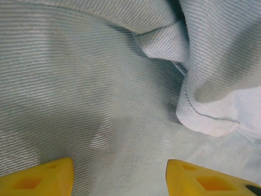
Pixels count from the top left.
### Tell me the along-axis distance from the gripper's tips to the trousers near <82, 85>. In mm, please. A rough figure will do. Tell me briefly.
Approximately 20 mm.

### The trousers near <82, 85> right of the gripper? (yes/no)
no

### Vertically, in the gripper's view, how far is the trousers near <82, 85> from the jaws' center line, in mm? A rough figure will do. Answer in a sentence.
You need 40 mm up.

